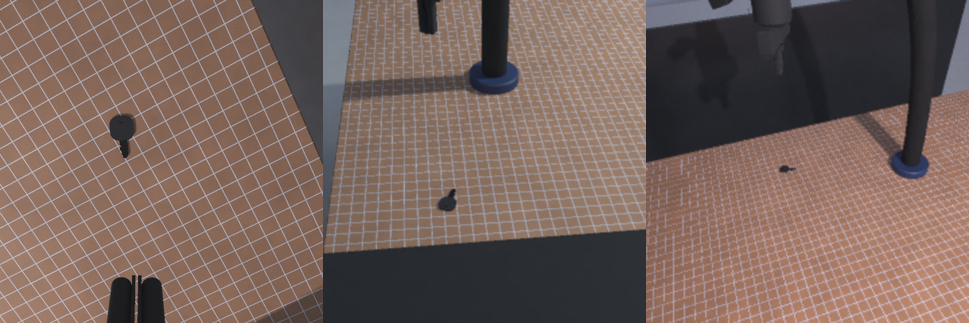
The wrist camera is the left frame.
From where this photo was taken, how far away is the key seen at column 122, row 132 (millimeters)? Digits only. 392
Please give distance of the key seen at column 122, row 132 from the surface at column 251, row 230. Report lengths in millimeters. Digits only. 176
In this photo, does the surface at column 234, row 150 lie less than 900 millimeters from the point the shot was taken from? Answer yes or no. yes
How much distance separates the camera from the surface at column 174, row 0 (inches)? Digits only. 14.3
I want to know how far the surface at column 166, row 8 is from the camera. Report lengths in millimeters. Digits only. 365
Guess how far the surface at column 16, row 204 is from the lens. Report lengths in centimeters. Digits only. 41.3
